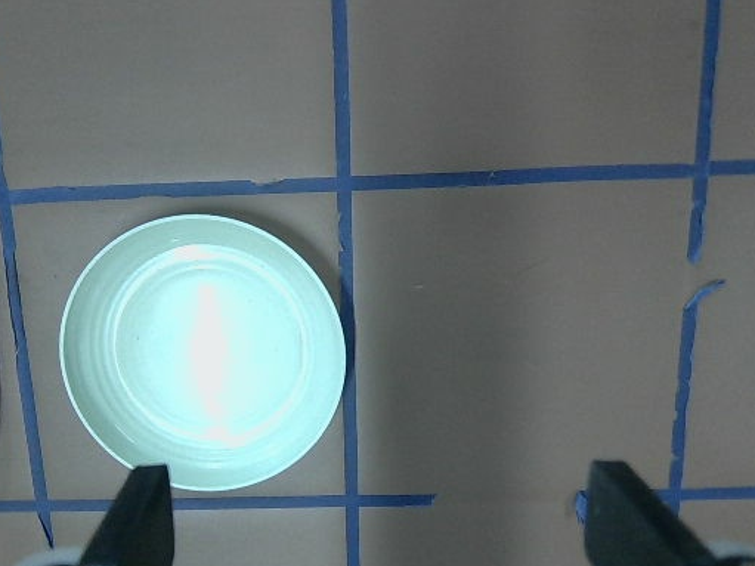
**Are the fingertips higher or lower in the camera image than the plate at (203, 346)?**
Lower

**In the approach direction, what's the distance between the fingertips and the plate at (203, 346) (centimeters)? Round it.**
33 centimeters

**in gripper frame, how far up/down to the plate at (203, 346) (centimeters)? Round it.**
5 centimeters down

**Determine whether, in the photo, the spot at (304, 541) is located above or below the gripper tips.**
Below

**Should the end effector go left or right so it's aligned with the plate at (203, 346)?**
Left

